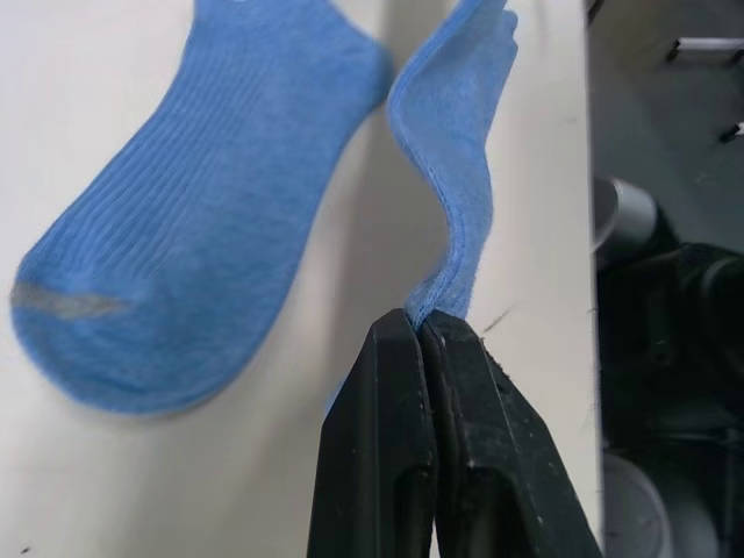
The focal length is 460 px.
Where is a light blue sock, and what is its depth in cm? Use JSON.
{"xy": [148, 295], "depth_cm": 14.6}
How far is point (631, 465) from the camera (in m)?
0.276
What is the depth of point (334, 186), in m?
0.189
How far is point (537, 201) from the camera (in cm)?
20.8
